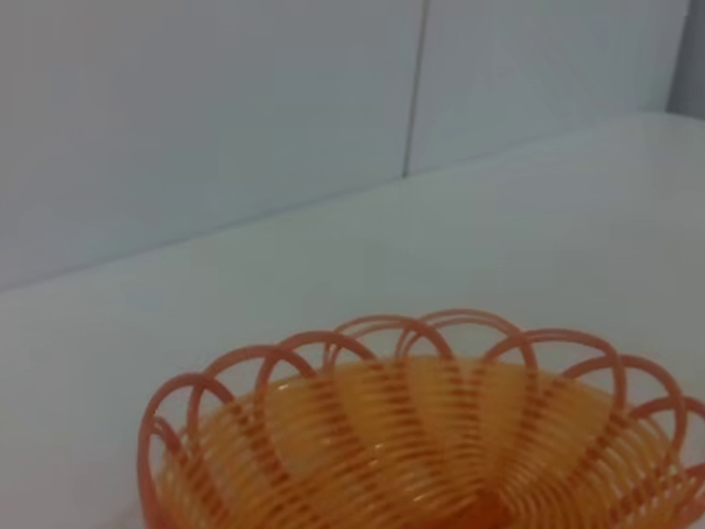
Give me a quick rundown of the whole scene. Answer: An orange woven basket with a looped, scalloped rim sits at the bottom of the frame, partly cut off. It's on a plain white surface that meets a pale panelled wall with a thin vertical seam. The image is a bit soft and nothing else stands out.
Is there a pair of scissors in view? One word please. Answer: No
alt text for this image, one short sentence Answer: An orange woven basket with a looped rim on a white surface against a pale wall.
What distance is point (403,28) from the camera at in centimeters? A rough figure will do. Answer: 63 cm
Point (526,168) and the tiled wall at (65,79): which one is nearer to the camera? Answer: the tiled wall at (65,79)
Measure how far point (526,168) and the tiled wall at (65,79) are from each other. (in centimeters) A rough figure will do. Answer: 36 cm
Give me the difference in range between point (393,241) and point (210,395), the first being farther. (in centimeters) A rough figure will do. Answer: 25 cm
